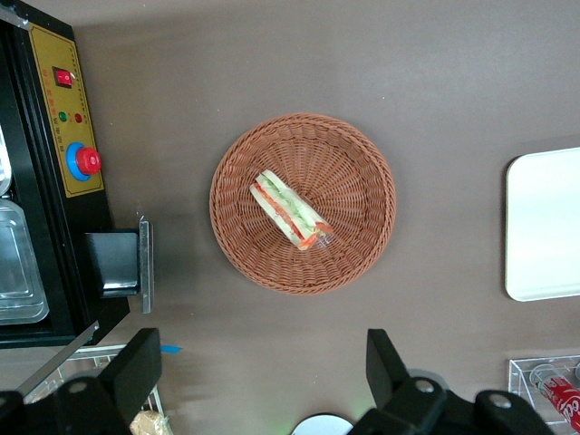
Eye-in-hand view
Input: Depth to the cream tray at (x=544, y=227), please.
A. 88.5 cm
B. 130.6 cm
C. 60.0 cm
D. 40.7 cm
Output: C
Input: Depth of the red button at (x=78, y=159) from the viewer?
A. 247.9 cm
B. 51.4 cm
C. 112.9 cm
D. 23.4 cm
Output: B
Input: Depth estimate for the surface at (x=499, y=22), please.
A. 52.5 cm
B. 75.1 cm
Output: A
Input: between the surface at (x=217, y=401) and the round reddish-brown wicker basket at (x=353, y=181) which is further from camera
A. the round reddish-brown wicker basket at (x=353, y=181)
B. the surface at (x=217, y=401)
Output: B
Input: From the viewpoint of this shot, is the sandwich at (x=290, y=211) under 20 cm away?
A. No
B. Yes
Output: A
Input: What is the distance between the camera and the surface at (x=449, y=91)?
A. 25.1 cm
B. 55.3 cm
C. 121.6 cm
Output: B
